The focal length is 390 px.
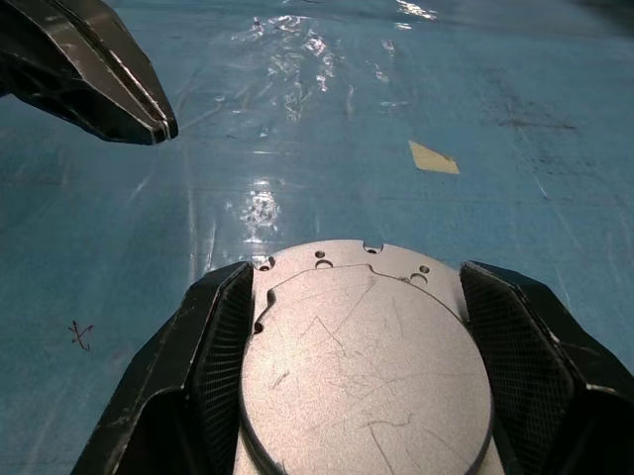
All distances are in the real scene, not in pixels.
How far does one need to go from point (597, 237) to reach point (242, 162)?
0.183m

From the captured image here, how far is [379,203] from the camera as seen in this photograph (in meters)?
0.194

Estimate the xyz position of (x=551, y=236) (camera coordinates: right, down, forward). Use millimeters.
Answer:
(117, -1, 188)

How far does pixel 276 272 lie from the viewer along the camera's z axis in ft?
0.350

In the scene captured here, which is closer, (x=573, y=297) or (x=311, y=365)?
(x=311, y=365)

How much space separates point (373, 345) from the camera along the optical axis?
0.273ft

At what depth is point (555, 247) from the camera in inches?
7.18

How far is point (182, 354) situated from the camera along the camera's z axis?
0.065 m

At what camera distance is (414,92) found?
0.918ft

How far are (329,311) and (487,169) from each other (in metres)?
0.173

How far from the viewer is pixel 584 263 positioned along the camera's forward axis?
0.177 metres

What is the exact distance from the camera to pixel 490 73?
1.035 ft

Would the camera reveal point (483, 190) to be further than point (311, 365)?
Yes

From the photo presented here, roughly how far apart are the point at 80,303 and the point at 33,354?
22 mm

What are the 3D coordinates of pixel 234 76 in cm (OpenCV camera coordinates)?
(-5.4, -11.3, 27.1)

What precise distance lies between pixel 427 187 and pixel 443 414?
0.150 m

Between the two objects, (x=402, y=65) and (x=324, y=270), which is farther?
(x=402, y=65)
